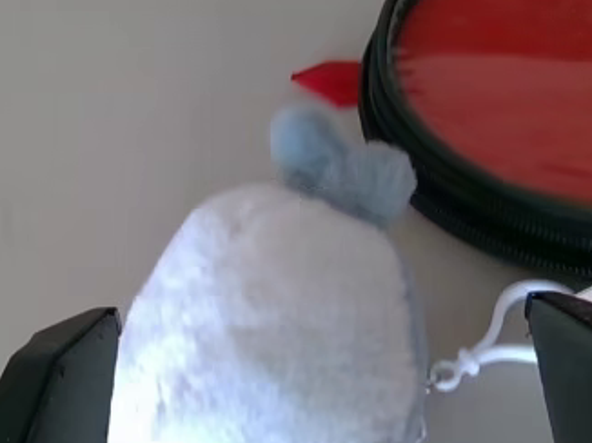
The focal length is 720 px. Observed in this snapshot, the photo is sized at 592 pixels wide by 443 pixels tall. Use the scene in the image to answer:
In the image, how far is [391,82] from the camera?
0.265 m

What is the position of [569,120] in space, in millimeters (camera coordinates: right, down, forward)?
(93, -34, 252)

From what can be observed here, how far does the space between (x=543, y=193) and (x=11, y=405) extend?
0.578ft

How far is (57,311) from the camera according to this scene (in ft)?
0.796

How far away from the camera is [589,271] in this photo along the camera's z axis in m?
0.208

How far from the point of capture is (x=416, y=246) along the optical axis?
23.9cm

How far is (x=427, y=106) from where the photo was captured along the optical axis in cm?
26.3

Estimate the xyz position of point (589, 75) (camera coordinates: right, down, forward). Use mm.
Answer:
(104, -52, 266)

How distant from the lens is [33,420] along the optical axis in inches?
3.32

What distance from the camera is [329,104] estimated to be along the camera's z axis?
29.2cm

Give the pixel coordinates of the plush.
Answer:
(271,387)

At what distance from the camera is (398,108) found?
255 millimetres
